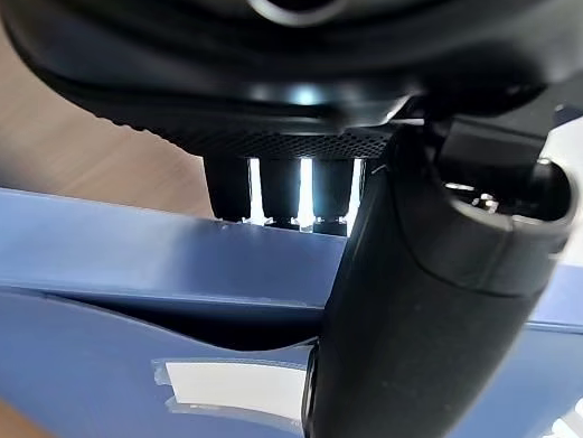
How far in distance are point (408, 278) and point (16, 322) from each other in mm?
116

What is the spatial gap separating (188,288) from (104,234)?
34 mm

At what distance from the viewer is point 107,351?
0.114 m

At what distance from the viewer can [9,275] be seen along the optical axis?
0.102 metres

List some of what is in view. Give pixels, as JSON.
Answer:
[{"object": "light blue folder", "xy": [74, 275]}]

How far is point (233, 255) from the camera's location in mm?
111

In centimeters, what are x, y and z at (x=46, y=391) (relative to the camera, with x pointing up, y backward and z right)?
(-6.7, -13.8, -9.5)

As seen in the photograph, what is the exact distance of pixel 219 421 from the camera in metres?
0.144

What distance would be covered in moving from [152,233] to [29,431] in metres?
0.123

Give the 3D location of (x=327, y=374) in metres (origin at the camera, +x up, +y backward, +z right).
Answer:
(-0.039, -0.084, 0.009)

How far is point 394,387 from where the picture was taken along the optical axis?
0.072 m

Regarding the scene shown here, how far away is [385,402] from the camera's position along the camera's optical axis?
7.5 cm

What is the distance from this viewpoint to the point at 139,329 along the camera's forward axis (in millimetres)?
104

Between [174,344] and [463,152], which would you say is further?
[174,344]

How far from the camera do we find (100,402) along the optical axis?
0.143 meters

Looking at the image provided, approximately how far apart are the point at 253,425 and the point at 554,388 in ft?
0.411

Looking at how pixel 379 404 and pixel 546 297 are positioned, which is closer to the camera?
pixel 379 404

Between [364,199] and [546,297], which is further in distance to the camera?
[546,297]
